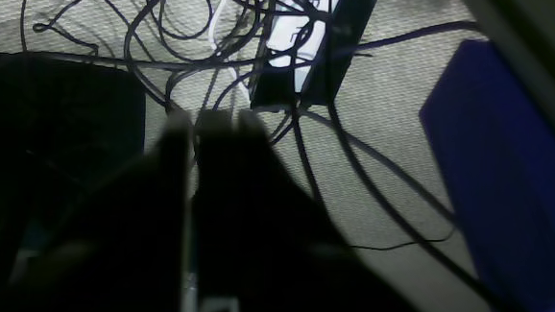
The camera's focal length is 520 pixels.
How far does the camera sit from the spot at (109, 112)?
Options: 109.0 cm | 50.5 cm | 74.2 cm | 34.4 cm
74.2 cm
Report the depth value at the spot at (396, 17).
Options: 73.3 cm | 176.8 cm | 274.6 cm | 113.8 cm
73.3 cm
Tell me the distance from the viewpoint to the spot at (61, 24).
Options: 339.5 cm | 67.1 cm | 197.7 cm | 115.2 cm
67.1 cm
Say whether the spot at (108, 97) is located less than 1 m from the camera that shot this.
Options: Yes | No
Yes
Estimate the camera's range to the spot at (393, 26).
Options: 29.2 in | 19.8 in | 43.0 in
29.2 in
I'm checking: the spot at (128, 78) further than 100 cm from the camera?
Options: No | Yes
No
